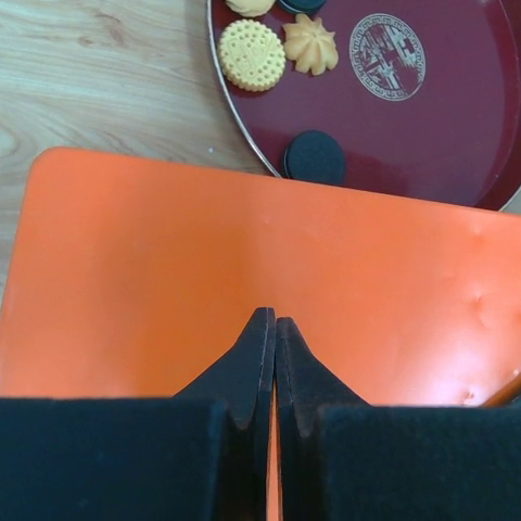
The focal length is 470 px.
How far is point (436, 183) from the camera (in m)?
0.38
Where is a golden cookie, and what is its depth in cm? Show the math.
Pixel: (250, 49)
Opposite edges: (218, 55), (283, 55)
Span in pixels = 283 - 218 = 65 px
True span: about 4.6 cm
Depth = focal length * true span / span in pixels = 470 * 4.6 / 65 = 33.3 cm
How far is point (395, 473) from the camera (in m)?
0.03
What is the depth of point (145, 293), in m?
0.18
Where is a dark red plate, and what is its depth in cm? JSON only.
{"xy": [429, 102], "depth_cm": 38.4}
